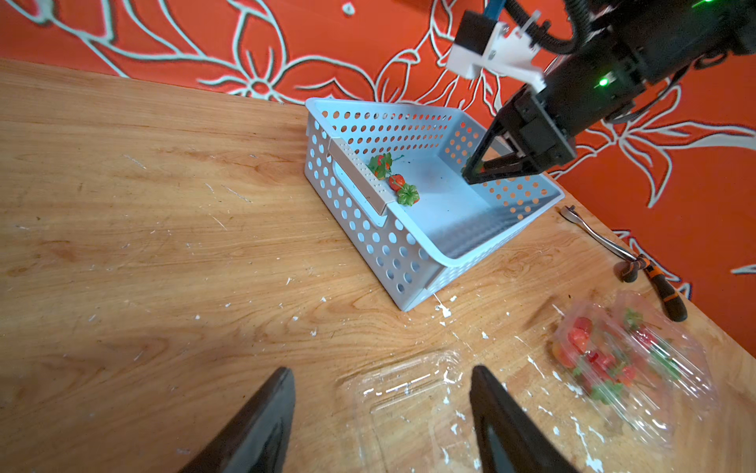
Robot, how far are your fingertips from the container near (421, 243)? [inches] Number only.
4.0
